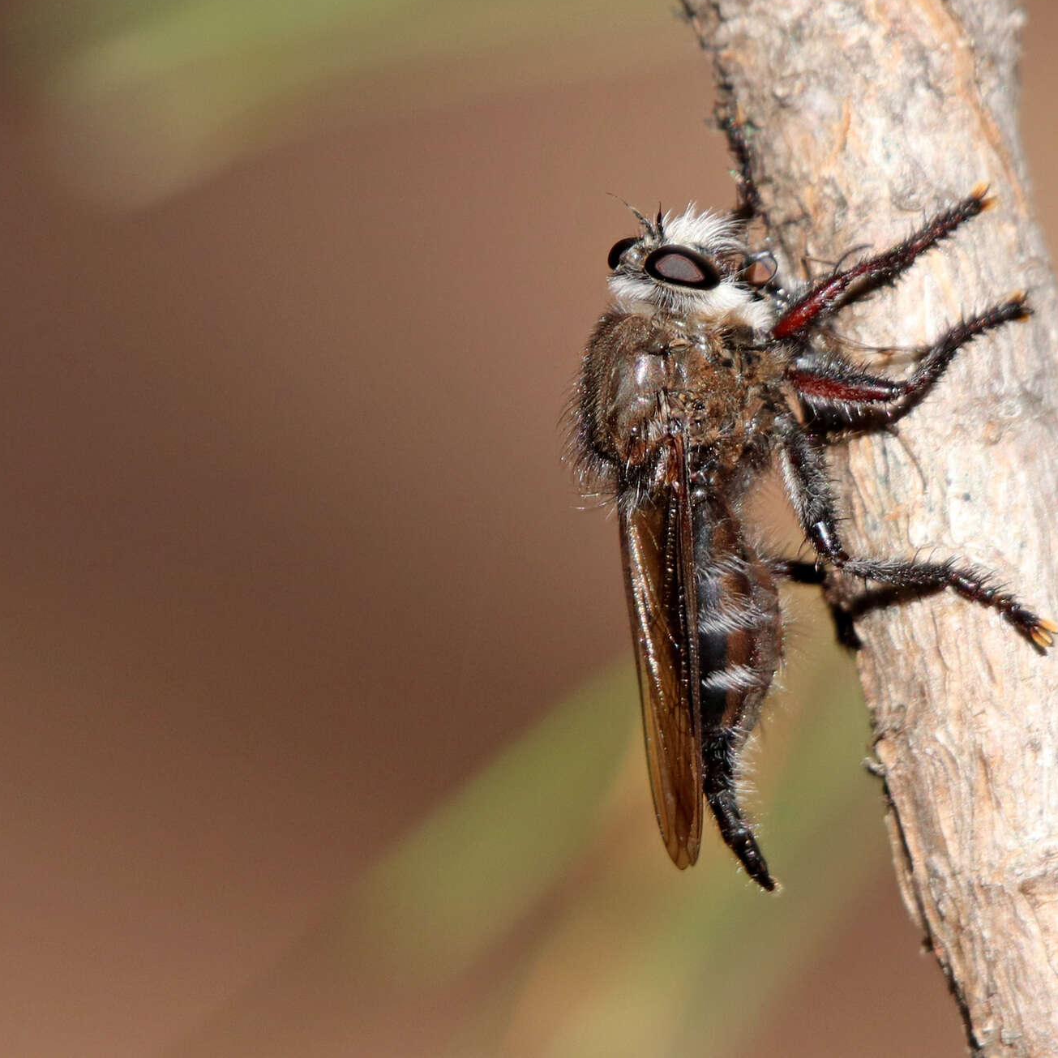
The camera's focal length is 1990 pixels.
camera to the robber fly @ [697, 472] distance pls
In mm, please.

71 mm.

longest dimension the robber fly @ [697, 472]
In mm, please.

26 mm.

